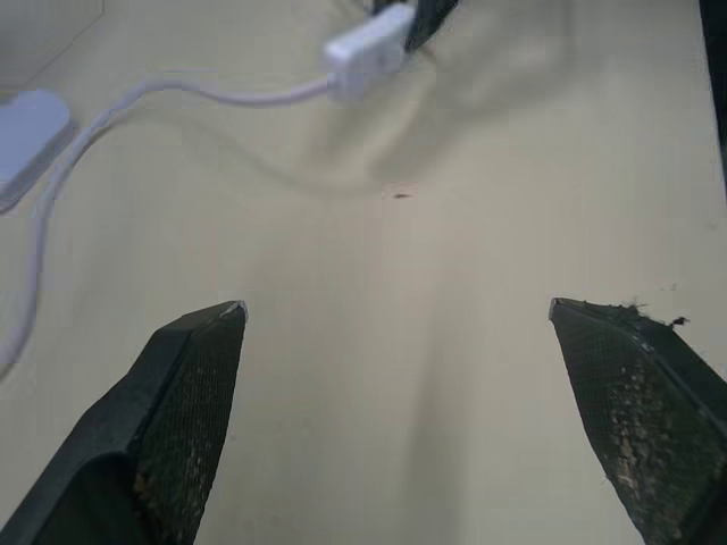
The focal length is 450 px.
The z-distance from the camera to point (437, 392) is 18 cm.
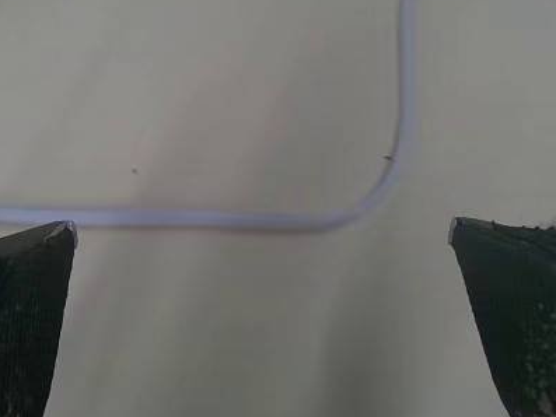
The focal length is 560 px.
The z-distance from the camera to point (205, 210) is 19 cm.
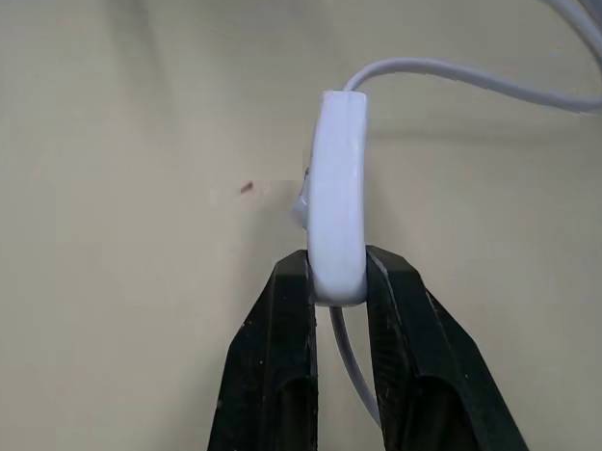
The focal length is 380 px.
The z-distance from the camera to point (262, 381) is 6 cm.
